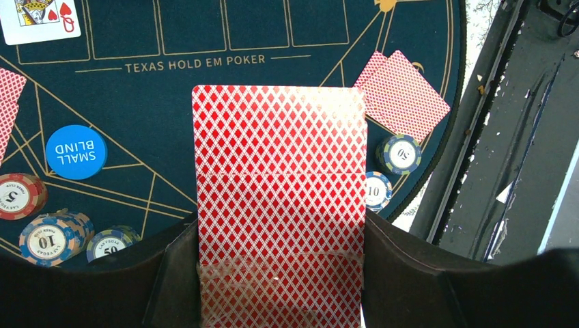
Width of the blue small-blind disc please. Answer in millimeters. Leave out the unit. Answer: 53
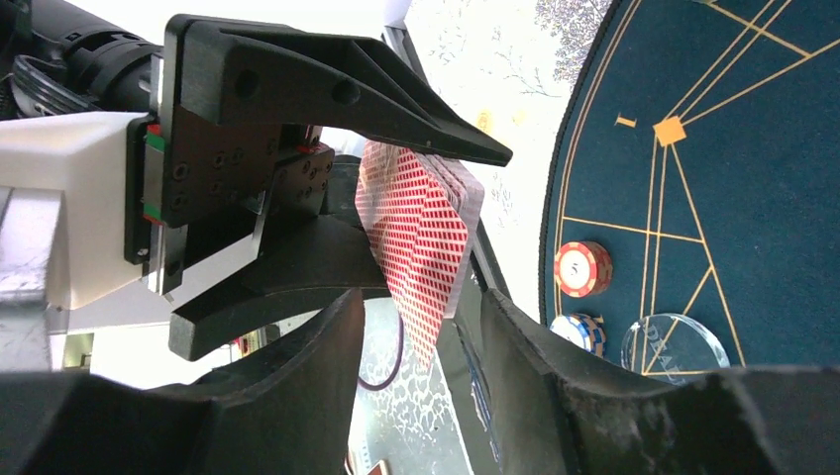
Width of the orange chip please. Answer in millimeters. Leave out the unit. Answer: 41
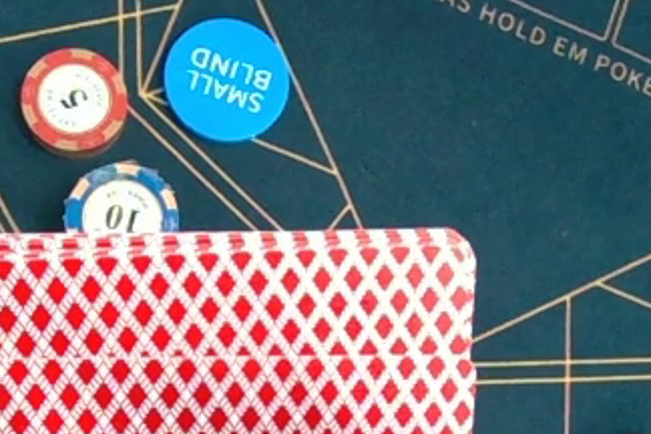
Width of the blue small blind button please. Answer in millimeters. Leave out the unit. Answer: 51
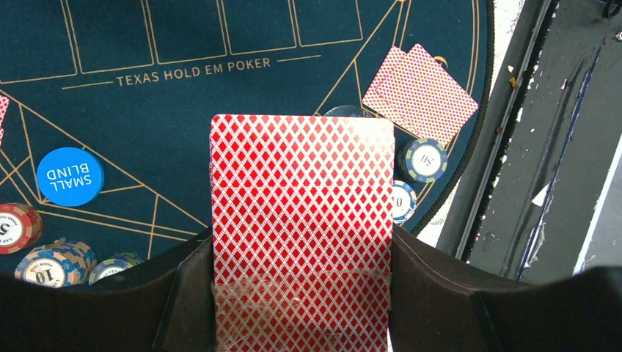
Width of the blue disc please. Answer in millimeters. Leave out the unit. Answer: 53
